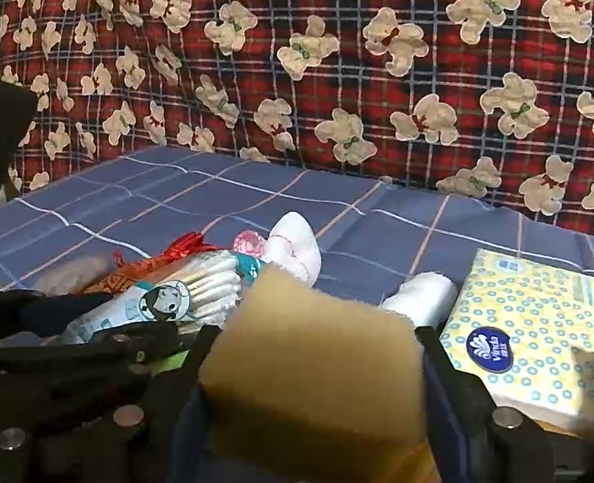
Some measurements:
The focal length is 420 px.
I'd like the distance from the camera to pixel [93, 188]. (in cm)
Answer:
45.8 centimetres
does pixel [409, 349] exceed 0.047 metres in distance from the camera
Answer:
Yep
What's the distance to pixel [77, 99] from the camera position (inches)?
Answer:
26.7 inches
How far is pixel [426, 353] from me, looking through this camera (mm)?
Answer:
103 millimetres
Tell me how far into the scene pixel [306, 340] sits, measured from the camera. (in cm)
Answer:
10.3 centimetres
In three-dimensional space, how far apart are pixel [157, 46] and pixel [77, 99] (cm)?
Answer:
25.6 centimetres
